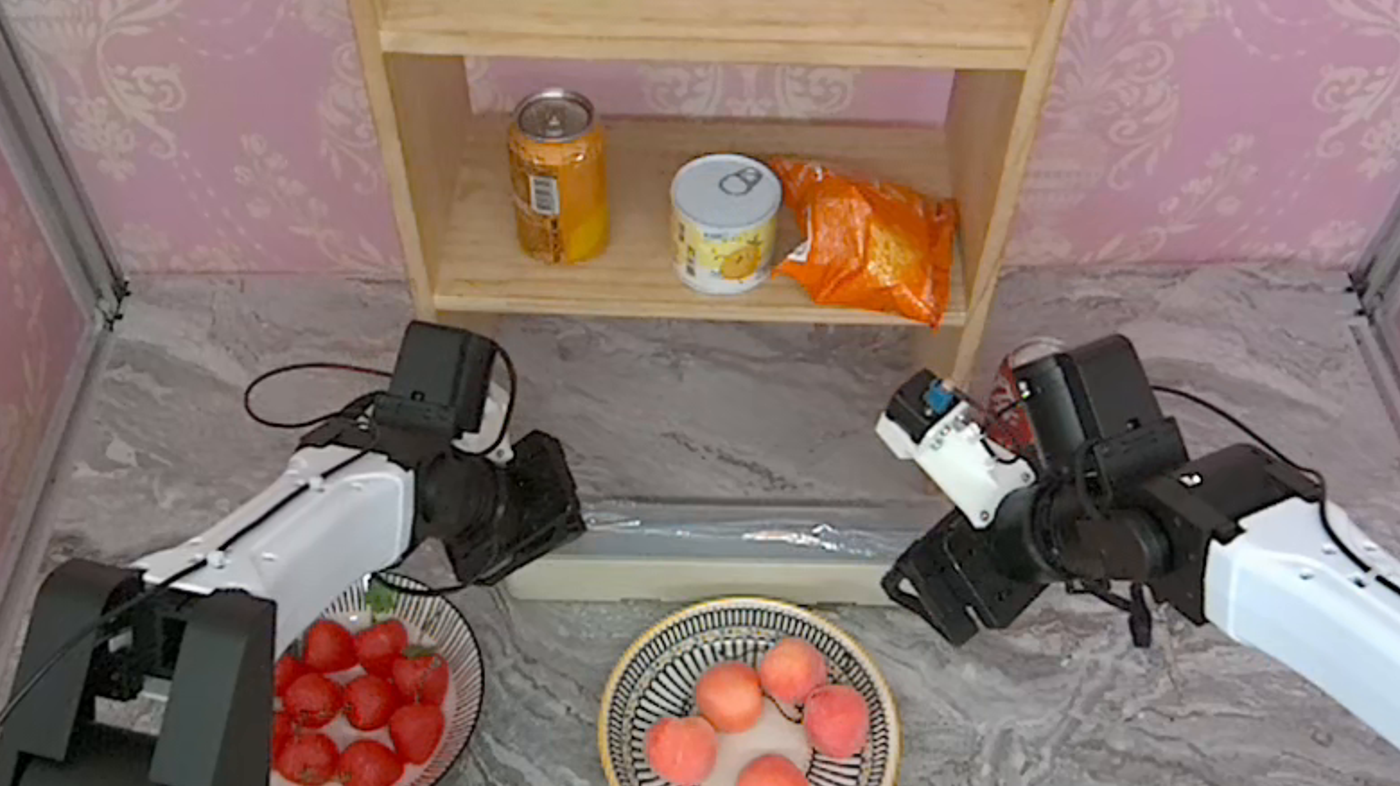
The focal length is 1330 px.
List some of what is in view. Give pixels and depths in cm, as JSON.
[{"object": "orange snack bag", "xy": [892, 250], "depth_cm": 88.6}, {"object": "white yellow tin can", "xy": [722, 205], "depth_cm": 90.3}, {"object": "orange drink can", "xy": [557, 142], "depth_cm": 86.6}]
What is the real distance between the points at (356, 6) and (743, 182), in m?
0.290
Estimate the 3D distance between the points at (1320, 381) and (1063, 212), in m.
0.263
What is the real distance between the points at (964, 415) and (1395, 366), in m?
0.669
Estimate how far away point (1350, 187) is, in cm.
119.2
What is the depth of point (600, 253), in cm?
94.2
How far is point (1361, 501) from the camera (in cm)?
108.1
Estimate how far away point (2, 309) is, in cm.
111.1
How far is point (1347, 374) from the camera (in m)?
1.162
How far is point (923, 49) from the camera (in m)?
0.757
